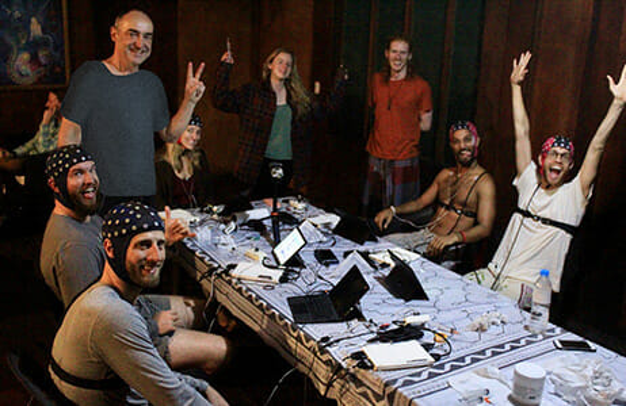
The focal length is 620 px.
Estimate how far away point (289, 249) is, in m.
3.24
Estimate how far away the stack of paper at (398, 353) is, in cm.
231.6
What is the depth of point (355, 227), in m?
3.67
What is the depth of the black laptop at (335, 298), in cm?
270.9
